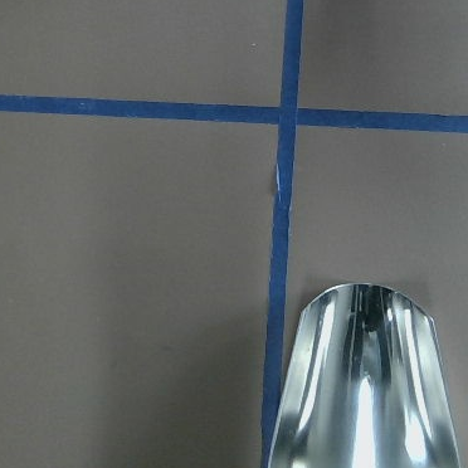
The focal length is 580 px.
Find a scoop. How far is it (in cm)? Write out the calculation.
Location: (354, 323)
Endpoints: (286, 379), (443, 379)
Apparent span = 443 - 286 = 157 px
Real span ≈ 8.4 cm
Depth = focal length · real span / apparent span = 580 · 8.4 / 157 = 31.0 cm
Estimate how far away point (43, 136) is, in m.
0.348
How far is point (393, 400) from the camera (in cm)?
30.7
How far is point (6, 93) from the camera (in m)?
0.351
